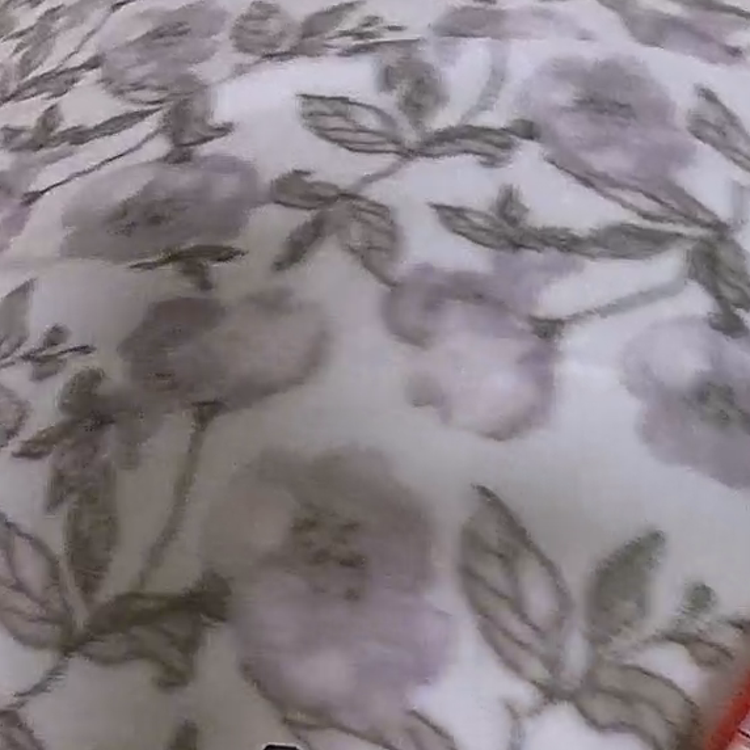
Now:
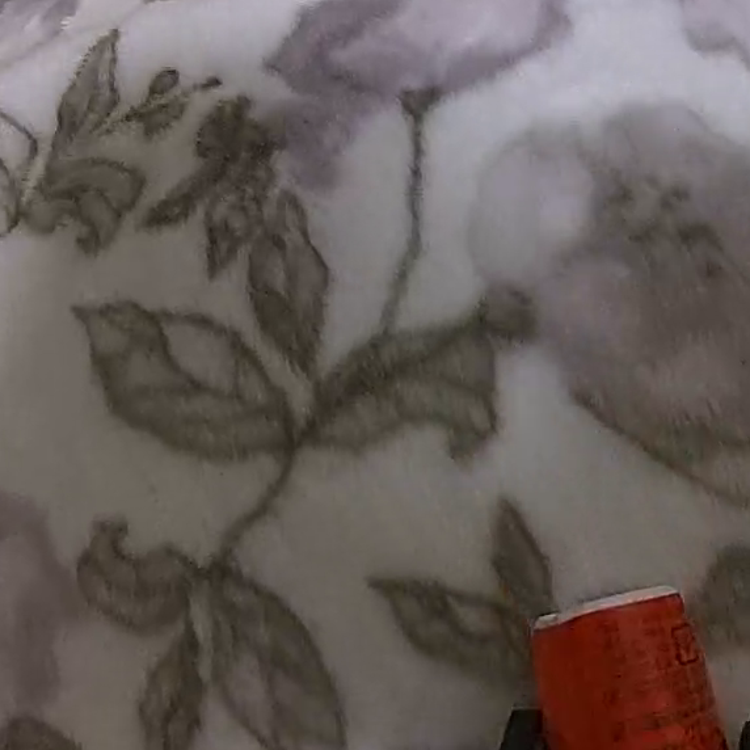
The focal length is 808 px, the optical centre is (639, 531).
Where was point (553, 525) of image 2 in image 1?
[209, 747]
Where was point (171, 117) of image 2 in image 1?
[53, 368]
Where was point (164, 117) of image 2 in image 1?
[49, 366]
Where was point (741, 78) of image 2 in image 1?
[433, 431]
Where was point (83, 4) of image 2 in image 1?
[26, 227]
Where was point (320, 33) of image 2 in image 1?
[160, 331]
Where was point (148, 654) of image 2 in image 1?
out of view
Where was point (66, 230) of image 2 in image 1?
out of view
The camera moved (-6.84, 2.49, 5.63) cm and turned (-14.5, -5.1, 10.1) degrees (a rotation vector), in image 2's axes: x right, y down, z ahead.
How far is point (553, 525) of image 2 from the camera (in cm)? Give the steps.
In image 1: (209, 747)
Lens distortion: too large to triangulate
Depth ≈ 13.4 cm
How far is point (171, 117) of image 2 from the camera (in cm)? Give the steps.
In image 1: (53, 368)
Lens distortion: too large to triangulate
Depth ≈ 14.3 cm
